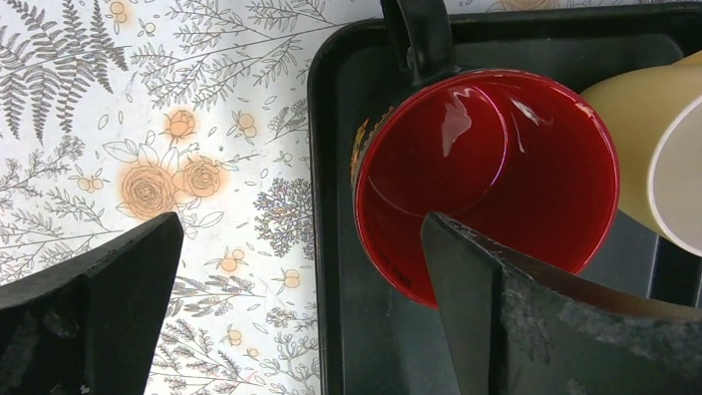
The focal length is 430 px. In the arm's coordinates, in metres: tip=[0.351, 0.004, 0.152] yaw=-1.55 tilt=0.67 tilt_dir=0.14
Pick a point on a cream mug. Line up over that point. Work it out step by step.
Cream mug: at (655, 105)
Spot straight below the gripper: (322, 155)
Gap right in the picture ≈ 0.147 m
Gap up in the picture ≈ 0.035 m
Picture right, in the arm's axes = (cos(yaw), sin(yaw)) = (cos(-1.55), sin(-1.55)) = (0.021, -1.000)
Picture up, in the arm's axes = (-sin(yaw), cos(yaw)) = (1.000, 0.021)
Move = gap right * picture right + gap up * picture up = 0.147 * (0.021, -1.000) + 0.035 * (1.000, 0.021) = (0.038, -0.146) m
Goal = tip + move = (0.351, 0.004) + (0.038, -0.146) = (0.389, -0.142) m
Distance to move = sqrt(0.038^2 + (-0.146)^2) = 0.151 m
Lined up already (within 0.02 m)? 0.151 >= 0.02, so no
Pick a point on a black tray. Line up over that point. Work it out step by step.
Black tray: at (585, 45)
Spot straight below the gripper: (322, 155)
Gap right in the picture ≈ 0.158 m
Gap up in the picture ≈ 0.066 m
Picture right, in the arm's axes = (cos(yaw), sin(yaw)) = (cos(-1.55), sin(-1.55)) = (0.021, -1.000)
Picture up, in the arm's axes = (-sin(yaw), cos(yaw)) = (1.000, 0.021)
Move = gap right * picture right + gap up * picture up = 0.158 * (0.021, -1.000) + 0.066 * (1.000, 0.021) = (0.069, -0.157) m
Goal = tip + move = (0.351, 0.004) + (0.069, -0.157) = (0.420, -0.153) m
Distance to move = sqrt(0.069^2 + (-0.157)^2) = 0.171 m
Lined up already (within 0.02 m)? 0.171 >= 0.02, so no
